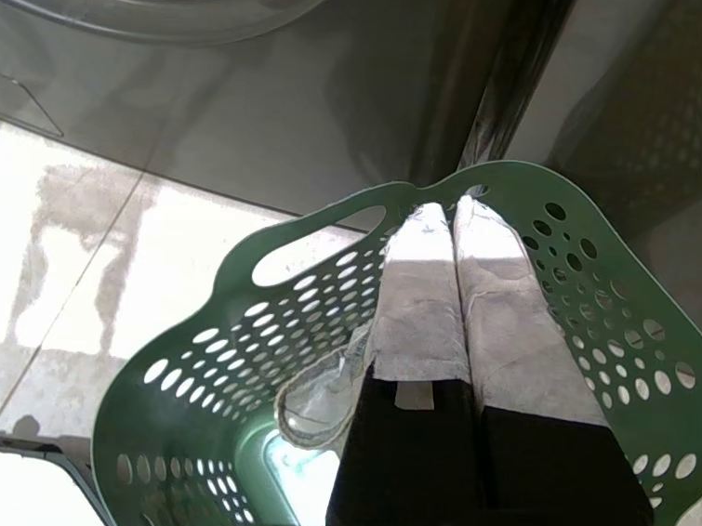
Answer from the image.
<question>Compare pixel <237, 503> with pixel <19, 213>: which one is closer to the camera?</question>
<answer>Pixel <237, 503>.</answer>
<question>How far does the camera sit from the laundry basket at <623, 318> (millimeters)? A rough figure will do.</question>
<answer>Approximately 459 mm.</answer>
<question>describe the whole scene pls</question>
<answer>A green perforated plastic basket sits on a pale tiled floor in front of a grey appliance-like panel, with a light-coloured mesh or fabric item inside it. The gripper's two fingers, wrapped in worn whitish tape, reach over the basket from the bottom of the view. Bright sunlight and shadows fall across the floor on the left.</answer>
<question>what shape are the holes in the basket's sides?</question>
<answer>They're round to oval.</answer>
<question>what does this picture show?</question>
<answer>A gripper with tape-covered fingers is held over a green plastic basket that has a pale mesh or fabric item in it.</answer>
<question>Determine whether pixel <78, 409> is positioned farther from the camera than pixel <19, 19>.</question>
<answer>Yes.</answer>
